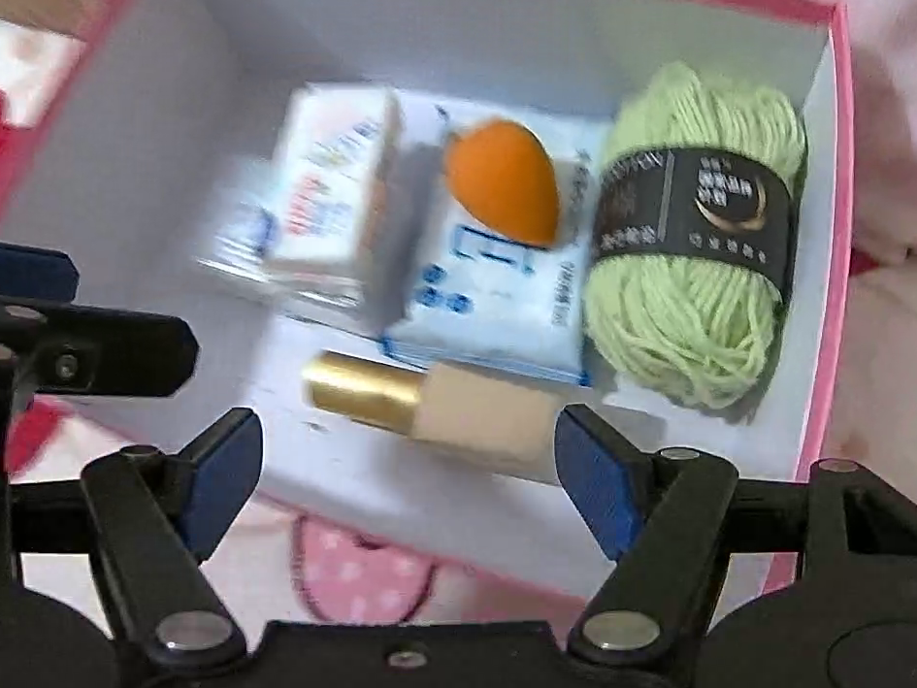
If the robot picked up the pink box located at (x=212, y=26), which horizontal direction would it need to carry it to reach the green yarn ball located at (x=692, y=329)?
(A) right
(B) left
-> A
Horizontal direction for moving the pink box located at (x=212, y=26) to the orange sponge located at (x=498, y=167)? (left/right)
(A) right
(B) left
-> A
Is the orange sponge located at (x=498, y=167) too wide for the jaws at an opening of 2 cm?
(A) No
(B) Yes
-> B
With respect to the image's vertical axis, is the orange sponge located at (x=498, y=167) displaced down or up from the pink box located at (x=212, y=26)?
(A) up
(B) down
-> B
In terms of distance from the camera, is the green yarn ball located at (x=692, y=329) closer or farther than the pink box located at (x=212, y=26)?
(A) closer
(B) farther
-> A
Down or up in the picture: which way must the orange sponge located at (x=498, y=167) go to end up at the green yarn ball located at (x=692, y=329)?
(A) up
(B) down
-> B
